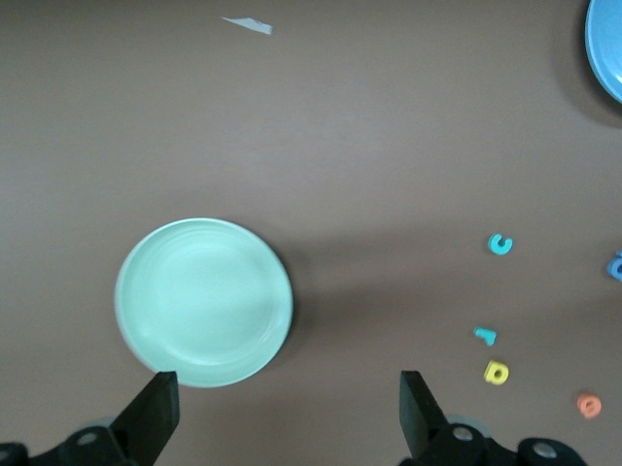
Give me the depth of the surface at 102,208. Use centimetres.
The depth is 43.6 centimetres.

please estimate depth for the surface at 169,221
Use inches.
Depth: 17.3 inches.

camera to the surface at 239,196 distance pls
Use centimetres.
Close to 43.6 centimetres.

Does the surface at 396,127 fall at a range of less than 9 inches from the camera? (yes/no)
No.

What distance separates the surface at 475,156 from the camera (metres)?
It's about 0.432 metres away.

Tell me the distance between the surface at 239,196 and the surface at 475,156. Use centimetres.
I'd say 27.6 centimetres.

